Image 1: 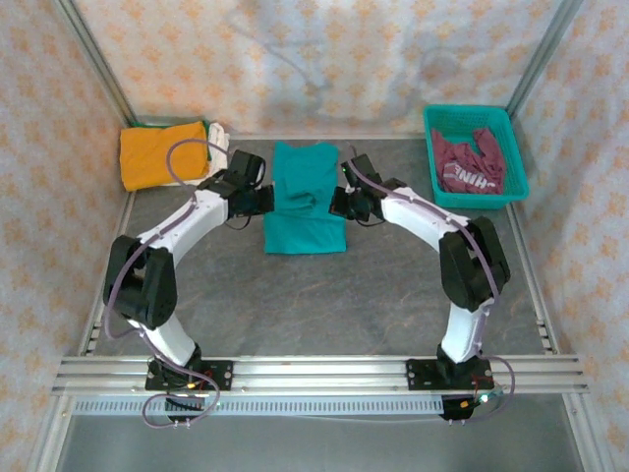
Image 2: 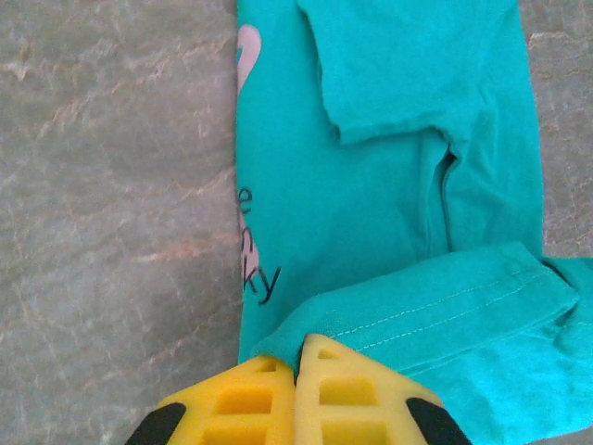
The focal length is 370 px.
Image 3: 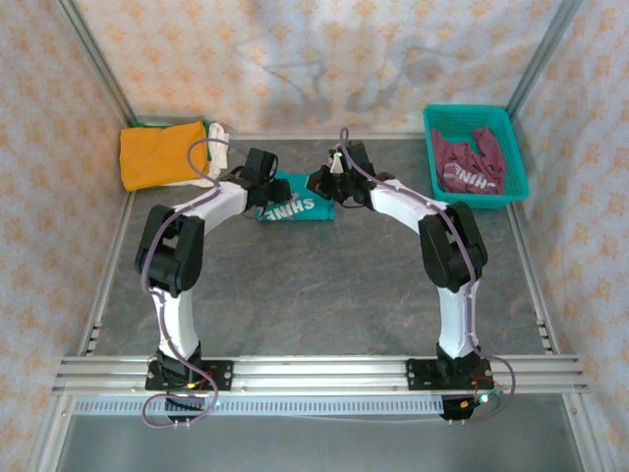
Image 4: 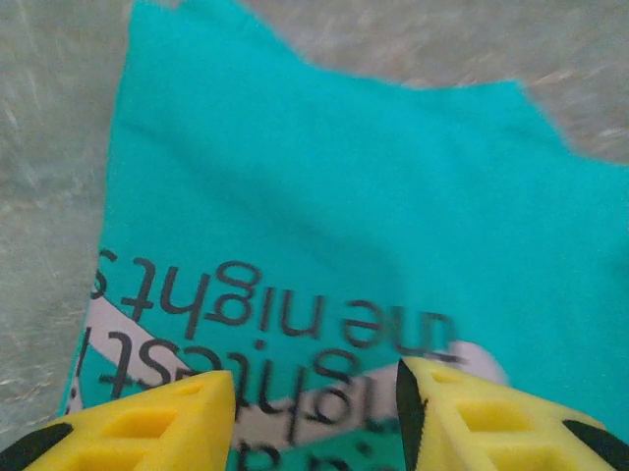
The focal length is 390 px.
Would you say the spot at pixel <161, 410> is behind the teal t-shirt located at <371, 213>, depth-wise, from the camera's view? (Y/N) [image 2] N
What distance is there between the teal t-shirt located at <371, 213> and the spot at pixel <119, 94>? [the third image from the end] 15.5 centimeters
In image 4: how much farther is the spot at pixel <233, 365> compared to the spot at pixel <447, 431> 4.9 centimeters
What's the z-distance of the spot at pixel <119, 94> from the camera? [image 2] 19.7 centimeters
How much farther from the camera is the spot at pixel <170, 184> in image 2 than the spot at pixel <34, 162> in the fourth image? 6.4 centimeters
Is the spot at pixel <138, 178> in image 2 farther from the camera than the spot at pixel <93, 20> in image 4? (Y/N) Y
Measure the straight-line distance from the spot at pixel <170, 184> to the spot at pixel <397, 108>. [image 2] 13.5 centimeters
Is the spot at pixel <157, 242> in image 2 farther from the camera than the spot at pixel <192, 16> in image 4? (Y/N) Y
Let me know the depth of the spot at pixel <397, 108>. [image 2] 20.9 centimeters
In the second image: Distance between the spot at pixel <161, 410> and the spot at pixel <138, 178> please 15.7 centimeters
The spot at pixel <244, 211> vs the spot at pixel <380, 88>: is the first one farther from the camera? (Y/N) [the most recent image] N
